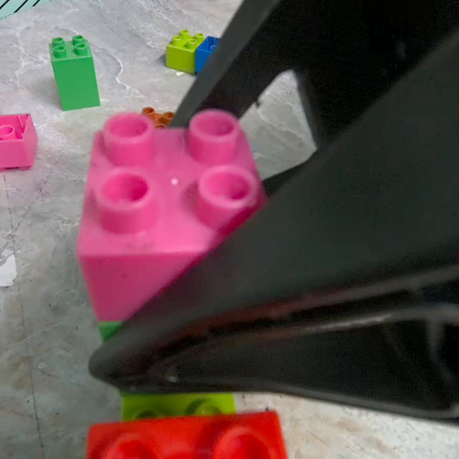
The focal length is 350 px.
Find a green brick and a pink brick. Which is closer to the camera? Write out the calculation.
Green brick: at (72, 64), depth ≈ 27.6 cm
Pink brick: at (7, 135), depth ≈ 23.6 cm
Depths: 23.6 < 27.6
Answer: pink brick
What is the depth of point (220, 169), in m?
0.060
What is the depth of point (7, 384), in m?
0.155
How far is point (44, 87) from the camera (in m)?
0.323
